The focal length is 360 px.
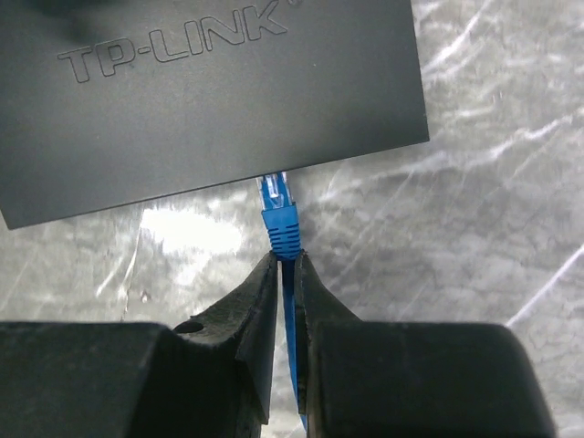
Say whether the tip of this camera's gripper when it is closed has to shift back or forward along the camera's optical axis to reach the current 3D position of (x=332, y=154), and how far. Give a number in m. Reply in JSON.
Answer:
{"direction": "back", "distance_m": 0.026}

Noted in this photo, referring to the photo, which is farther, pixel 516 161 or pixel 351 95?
pixel 516 161

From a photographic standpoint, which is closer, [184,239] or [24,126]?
[24,126]

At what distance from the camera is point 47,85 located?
121 millimetres

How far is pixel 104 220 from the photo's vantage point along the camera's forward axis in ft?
0.519

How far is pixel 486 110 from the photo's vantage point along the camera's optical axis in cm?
14.2

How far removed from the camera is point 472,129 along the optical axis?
0.144m

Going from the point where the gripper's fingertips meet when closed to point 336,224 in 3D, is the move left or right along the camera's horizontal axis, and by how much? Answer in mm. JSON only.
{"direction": "right", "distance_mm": 21}

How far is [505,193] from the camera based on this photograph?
0.149 meters

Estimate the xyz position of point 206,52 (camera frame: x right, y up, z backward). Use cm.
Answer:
(-3.0, 5.4, -11.7)

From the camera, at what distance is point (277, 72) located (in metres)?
0.118

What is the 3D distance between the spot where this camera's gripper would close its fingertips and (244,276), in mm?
24

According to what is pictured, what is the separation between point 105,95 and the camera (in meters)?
0.121

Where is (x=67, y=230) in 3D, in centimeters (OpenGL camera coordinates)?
(-10.4, -0.6, -16.0)

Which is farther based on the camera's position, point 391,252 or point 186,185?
point 391,252

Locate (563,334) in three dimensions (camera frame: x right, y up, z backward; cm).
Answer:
(12.1, -5.4, -16.2)

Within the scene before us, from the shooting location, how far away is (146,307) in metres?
0.167

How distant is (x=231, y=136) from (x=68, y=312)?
0.400 ft

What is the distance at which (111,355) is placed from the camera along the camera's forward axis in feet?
0.105

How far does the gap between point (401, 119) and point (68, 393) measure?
115 mm

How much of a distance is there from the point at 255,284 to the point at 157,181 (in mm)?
55

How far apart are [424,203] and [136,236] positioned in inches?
4.98

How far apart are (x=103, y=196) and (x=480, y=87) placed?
14.9 centimetres

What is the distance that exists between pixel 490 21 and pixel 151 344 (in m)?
0.159

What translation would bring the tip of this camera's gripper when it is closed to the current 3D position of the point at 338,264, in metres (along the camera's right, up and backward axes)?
(0.023, -0.002, -0.009)
